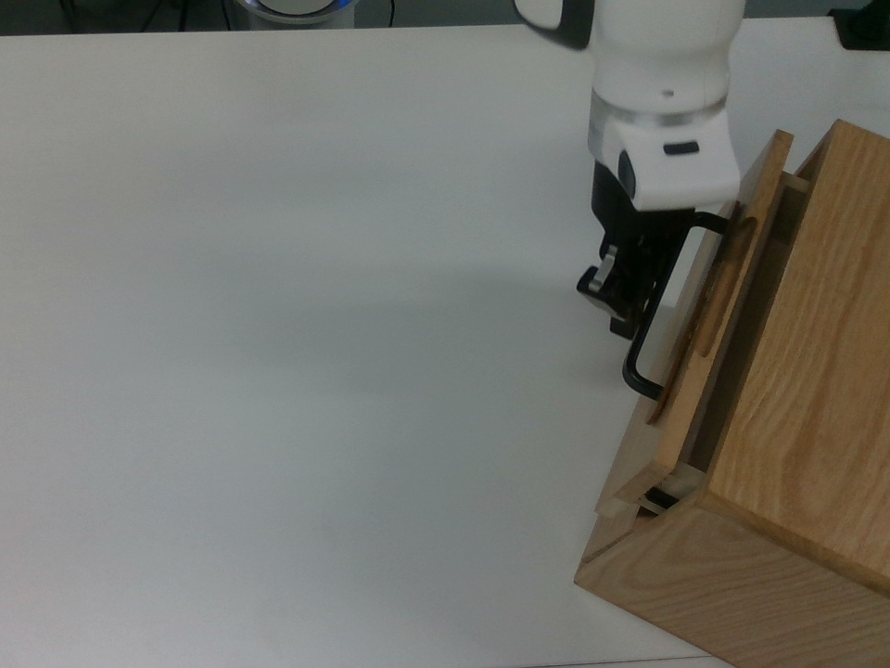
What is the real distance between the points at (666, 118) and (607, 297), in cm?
14.4
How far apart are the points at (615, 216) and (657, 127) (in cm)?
8.3
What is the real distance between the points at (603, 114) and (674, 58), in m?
0.06
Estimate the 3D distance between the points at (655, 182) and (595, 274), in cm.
12.3
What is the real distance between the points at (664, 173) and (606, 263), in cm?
11.8
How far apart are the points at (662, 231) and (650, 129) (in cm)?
9.1
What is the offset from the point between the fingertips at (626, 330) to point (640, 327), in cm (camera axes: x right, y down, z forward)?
0.9, -0.2, -1.0
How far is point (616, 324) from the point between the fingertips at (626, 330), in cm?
2.0
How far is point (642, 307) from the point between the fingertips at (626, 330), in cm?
3.2
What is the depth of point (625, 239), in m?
0.61
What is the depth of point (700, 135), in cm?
52.8
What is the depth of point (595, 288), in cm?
62.5
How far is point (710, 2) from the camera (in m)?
0.48
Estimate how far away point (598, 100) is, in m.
0.56
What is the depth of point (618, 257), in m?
0.62
